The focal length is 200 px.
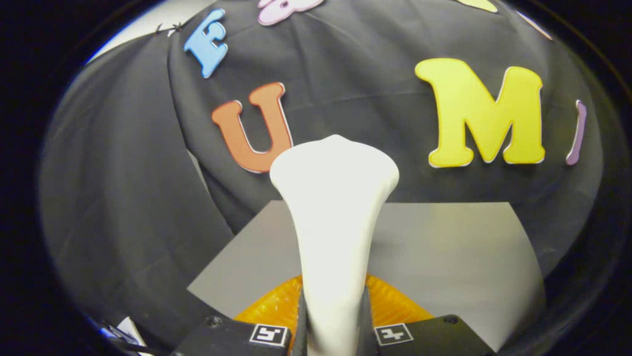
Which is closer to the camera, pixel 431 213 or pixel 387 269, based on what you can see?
pixel 387 269

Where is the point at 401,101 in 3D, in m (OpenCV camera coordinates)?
(0.179, -0.195, 0.376)

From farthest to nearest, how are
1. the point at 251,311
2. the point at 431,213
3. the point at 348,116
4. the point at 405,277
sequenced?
the point at 348,116 > the point at 431,213 > the point at 405,277 > the point at 251,311

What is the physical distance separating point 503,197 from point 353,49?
1.947 ft

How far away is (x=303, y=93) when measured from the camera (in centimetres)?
43.8

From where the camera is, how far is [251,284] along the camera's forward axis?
22.1 centimetres

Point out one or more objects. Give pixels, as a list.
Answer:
- white plastic garment steamer [334,217]
- orange textured garment [396,304]

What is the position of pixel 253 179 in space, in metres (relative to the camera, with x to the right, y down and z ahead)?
(-0.207, 0.002, 0.634)

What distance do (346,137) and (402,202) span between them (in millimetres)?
247

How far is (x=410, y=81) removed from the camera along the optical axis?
13.60 inches

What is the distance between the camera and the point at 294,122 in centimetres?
48.4

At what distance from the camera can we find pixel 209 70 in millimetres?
477

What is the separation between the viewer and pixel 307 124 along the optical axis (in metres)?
0.475

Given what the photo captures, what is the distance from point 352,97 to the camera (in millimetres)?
407

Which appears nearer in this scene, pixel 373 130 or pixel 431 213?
pixel 431 213

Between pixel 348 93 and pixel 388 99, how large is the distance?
0.090m

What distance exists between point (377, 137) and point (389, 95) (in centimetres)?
11.7

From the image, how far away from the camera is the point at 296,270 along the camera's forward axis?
232 mm
